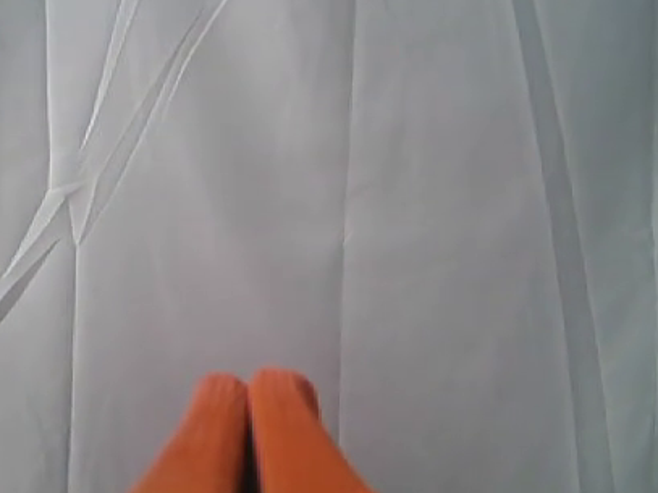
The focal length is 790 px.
How much more depth does point [482, 101] have than point [238, 432]? Use a full sentence. Answer: The distance from the camera to point [482, 101] exceeds that to point [238, 432] by 618 mm.
Checking: how far is point [18, 230] from my camera right now? Tell me briefly. Answer: The distance from the camera to point [18, 230] is 714 mm.
Estimate the distance between the camera and point [80, 404]. Tell me briefly. Answer: Point [80, 404] appears at a camera distance of 728 mm.
Distance of point [209, 248] from the lens? Tell me briefly. Answer: The distance between the lens and point [209, 248] is 720 mm.
In this picture, how far from the camera is point [369, 364]? Tell me briefly. Answer: Measured from the camera, point [369, 364] is 732 mm away.
Give the depth of point [605, 273] relative to the camera. Use a full sentence. Answer: In this image, the depth of point [605, 273] is roughly 733 mm.
